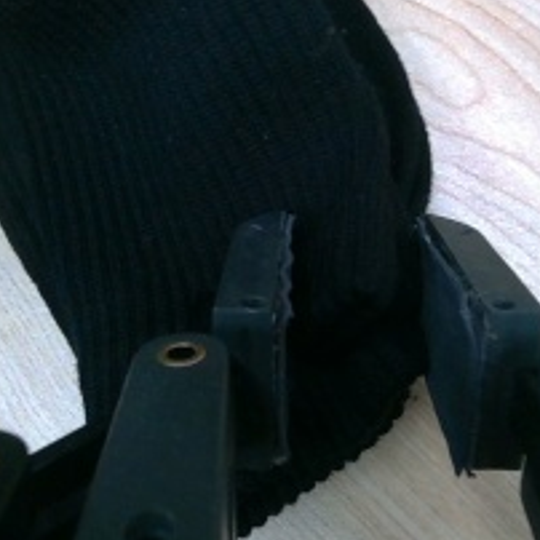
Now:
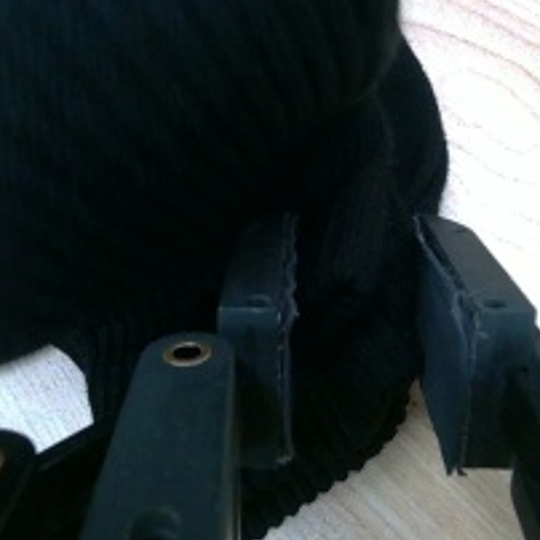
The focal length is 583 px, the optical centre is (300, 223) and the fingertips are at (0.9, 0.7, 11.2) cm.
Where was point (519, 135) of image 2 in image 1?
[459, 91]
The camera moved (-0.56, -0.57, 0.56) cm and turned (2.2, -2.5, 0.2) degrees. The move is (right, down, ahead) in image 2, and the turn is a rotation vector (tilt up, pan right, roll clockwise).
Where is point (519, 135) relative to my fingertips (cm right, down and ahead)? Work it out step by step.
Match in image 1: (459, 91)
Lens distortion: small
Without the rotation = (459, 91) rotated by (-2.2, 2.5, -0.2) degrees = (485, 112)
Shift in x = 485 - 519 = -34 px
Pixels from centre = 485 - 300 = 185 px
Depth = (focal length × move right - pixels from centre × move ahead) / shift = (583 × (-0.56) - 185 × 0.56) / (-34) = (-326.48 - 103.6) / (-34) = -430.08 / (-34) = 12.6 cm
Right of the camera = (x - centre x) × depth / focal length = (519 - 300) × 12.6 / 583 = 4.7 cm
Down from the camera = (y - centre y) × depth / focal length = (135 - 223) × 12.6 / 583 = -1.9 cm
Offset = (right, down, depth) - fingertips = (4.7, -1.9, 12.6) - (0.9, 0.7, 11.2) = (3.8, -2.6, 1.4) cm
Would the fingertips close on that exact spot? no
